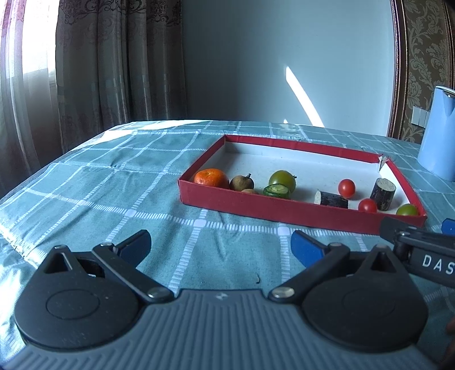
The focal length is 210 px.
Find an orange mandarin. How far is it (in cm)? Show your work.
Location: (211, 178)
Edges: (194, 174), (228, 179)
Size in pixels = √((228 − 194)² + (179 − 174)²) = 34 px
Real size ≈ 4.2 cm
Depth = focal length × real size ÷ size in pixels = 210 × 4.2 ÷ 34 = 25.9 cm
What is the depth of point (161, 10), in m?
0.878
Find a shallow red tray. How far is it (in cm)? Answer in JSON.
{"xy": [284, 212], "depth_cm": 21.3}
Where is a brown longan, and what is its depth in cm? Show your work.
Location: (241, 183)
Edges: (230, 183), (253, 182)
Size in pixels = √((253 − 230)² + (183 − 182)²) = 23 px
Real size ≈ 2.9 cm
Depth = focal length × real size ÷ size in pixels = 210 × 2.9 ÷ 23 = 26.5 cm
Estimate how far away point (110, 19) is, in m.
0.597
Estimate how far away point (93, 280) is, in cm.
5.9
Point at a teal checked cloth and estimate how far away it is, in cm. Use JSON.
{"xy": [94, 182], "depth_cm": 30.2}
